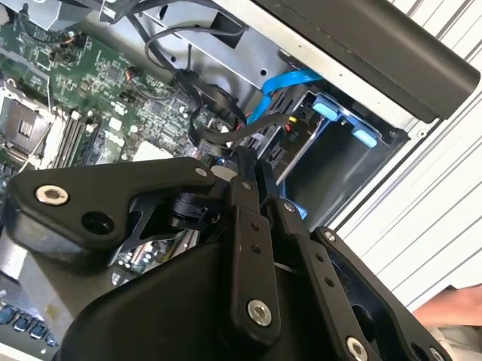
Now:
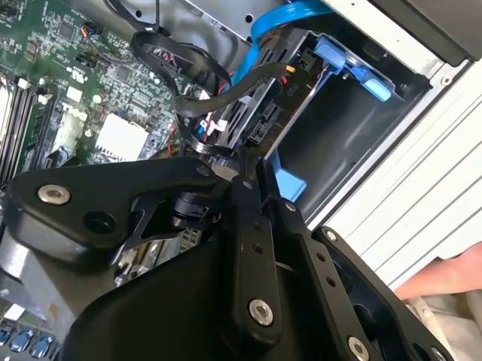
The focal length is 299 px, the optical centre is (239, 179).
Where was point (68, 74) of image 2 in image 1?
[112, 107]
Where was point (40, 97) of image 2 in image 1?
[88, 126]
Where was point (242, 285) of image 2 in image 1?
on the gripper
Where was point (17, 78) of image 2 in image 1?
[71, 110]
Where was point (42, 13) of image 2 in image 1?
[96, 59]
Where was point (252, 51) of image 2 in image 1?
[265, 99]
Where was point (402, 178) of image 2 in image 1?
[408, 208]
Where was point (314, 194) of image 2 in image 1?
[315, 221]
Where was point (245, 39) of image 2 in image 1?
[259, 88]
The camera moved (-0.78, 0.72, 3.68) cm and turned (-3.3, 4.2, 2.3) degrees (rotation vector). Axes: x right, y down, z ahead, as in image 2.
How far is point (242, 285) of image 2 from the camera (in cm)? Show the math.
In image 1: it moves with the camera, so can't triangulate
Depth by eye: about 7.0 cm
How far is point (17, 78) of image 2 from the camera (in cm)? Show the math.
In image 1: (71, 110)
Lens distortion: small
With the camera's turn undone = (71, 110) rotated by (3.3, -4.2, -2.3) degrees = (35, 96)
Shift in x = 35 - 17 = 18 px
Pixels from centre = 35 - 239 = -204 px
Depth = (focal length * move right - pixels from centre * move ahead) / shift = (299 * (-0.78) - (-204) * 3.68) / 18 = (-233.22 - (-750.72)) / 18 = 517.5 / 18 = 28.8 cm
